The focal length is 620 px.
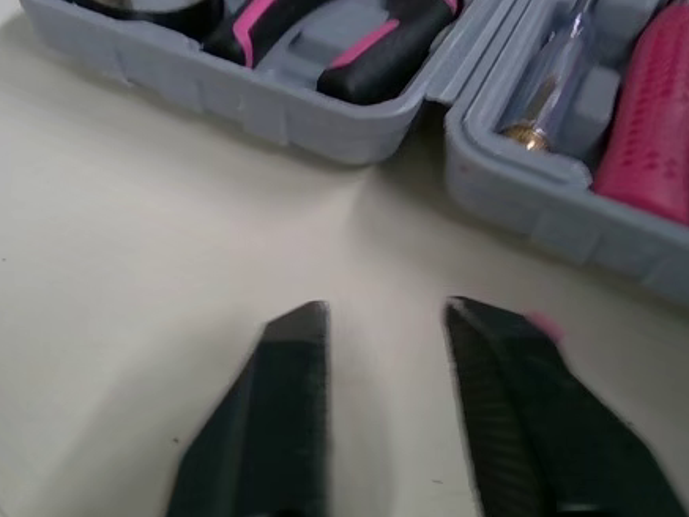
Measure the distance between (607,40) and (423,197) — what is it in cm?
9.3

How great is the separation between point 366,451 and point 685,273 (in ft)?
0.242

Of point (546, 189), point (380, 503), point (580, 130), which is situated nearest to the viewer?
point (380, 503)

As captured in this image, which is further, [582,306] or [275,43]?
[275,43]

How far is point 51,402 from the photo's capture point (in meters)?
0.108

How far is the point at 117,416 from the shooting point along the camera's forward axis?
10.7cm

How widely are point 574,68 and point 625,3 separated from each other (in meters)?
0.039

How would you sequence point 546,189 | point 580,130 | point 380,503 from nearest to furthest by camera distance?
point 380,503, point 546,189, point 580,130

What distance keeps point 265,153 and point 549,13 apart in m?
0.096

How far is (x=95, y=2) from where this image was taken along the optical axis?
0.527 feet

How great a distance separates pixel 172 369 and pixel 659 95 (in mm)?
133

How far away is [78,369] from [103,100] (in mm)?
76

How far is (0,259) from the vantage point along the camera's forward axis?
0.411ft

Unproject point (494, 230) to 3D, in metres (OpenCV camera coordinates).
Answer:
(0.034, -0.006, 0.141)

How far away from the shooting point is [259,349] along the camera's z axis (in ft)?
0.279

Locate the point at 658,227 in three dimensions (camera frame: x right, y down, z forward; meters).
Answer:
(0.062, -0.006, 0.123)

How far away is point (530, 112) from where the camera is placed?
15.1 centimetres

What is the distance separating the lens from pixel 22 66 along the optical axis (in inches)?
6.37

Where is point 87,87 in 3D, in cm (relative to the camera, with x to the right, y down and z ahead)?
(-6.7, -4.4, 15.9)

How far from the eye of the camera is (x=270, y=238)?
132mm

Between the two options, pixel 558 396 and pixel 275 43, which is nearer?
pixel 558 396

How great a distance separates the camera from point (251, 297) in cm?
12.3

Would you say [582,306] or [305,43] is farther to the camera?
[305,43]
